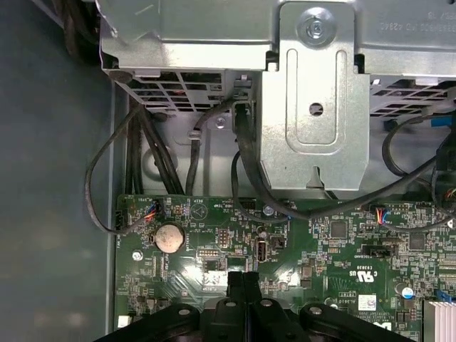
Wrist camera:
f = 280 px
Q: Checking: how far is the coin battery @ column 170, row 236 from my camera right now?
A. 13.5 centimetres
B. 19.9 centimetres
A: B
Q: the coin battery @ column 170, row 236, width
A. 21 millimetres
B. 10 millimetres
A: A
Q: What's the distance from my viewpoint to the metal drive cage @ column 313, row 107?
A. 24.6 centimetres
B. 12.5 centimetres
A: B
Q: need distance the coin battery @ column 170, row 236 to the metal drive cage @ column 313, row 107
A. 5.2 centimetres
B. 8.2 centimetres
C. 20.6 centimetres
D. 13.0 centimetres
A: D
